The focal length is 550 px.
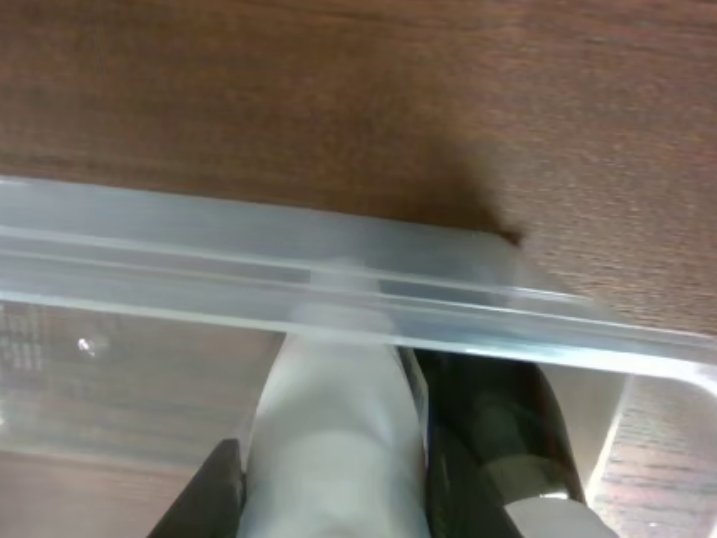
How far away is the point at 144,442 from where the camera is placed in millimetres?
212

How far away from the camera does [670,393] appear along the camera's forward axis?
214 millimetres

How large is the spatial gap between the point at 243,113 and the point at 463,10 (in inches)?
2.86

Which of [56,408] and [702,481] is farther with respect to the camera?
[702,481]

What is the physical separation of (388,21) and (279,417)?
124mm

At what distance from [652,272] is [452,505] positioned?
6.09 inches

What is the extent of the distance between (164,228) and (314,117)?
0.194ft

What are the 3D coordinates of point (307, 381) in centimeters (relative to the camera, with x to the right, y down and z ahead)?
(-0.9, 2.0, 9.7)

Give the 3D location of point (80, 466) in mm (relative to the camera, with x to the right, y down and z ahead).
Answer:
(-115, 82, 214)

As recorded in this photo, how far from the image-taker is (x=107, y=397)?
8.03 inches

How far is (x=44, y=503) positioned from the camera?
8.69 inches

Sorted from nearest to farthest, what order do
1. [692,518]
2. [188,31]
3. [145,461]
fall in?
1. [188,31]
2. [145,461]
3. [692,518]

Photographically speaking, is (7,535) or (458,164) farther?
(7,535)

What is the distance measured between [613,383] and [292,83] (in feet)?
0.518

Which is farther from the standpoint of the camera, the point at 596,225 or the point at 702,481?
the point at 702,481

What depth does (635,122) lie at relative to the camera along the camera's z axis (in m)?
0.179

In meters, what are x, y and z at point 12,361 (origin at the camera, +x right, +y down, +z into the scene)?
(-0.132, 0.036, 0.197)

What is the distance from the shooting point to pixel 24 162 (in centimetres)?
17.2

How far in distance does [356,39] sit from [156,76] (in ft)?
0.207

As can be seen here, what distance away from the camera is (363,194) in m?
0.182

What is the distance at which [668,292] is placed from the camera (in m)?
0.200

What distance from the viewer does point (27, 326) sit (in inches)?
7.56

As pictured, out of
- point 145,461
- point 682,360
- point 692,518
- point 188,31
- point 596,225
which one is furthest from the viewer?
point 692,518
